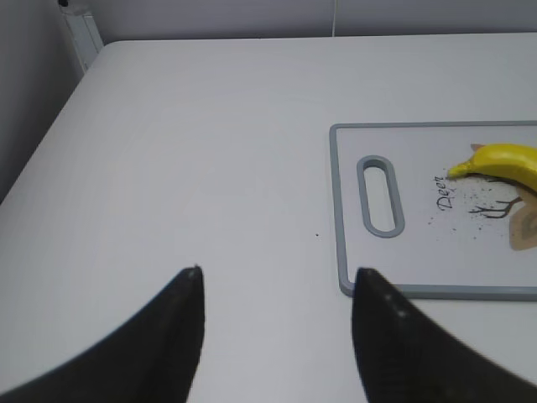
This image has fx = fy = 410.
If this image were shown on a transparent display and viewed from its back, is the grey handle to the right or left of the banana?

right

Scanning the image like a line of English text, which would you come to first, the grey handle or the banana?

the grey handle

